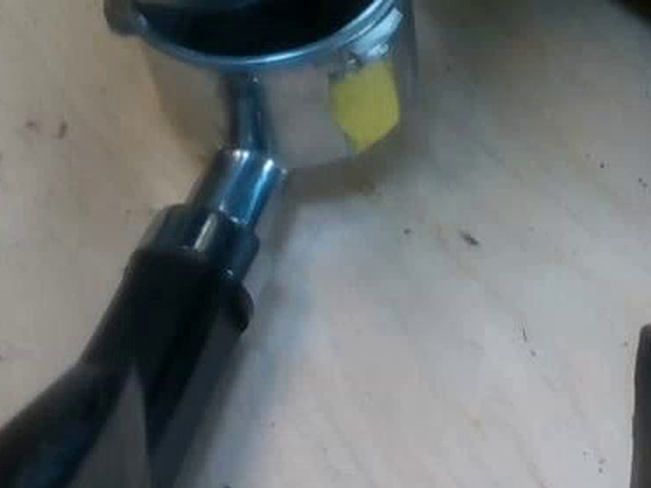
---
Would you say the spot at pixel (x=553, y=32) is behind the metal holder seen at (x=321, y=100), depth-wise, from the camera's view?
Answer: yes
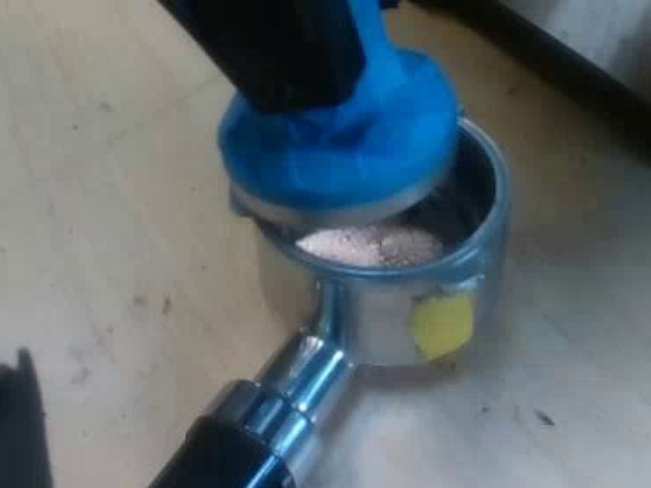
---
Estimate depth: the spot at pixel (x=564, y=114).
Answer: 297 millimeters
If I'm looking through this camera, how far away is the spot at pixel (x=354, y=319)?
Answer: 218 millimeters
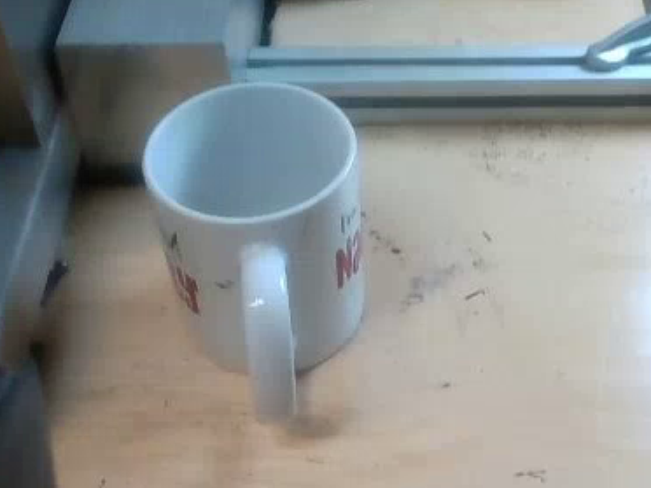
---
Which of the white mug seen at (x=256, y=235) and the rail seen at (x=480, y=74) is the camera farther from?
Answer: the rail
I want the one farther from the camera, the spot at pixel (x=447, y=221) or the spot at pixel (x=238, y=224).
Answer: the spot at pixel (x=447, y=221)
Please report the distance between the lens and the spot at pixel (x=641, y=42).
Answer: 555 millimeters
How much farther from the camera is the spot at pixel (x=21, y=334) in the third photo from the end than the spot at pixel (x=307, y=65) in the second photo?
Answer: 34 millimeters
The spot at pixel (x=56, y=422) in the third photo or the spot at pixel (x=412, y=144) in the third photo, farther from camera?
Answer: the spot at pixel (x=412, y=144) in the third photo
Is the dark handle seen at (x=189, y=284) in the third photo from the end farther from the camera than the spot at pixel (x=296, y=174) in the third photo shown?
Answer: no
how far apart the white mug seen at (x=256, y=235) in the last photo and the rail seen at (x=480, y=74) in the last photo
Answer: 211 millimeters
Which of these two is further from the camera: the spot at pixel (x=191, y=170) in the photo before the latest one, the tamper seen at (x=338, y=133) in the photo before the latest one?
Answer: the spot at pixel (x=191, y=170) in the photo before the latest one
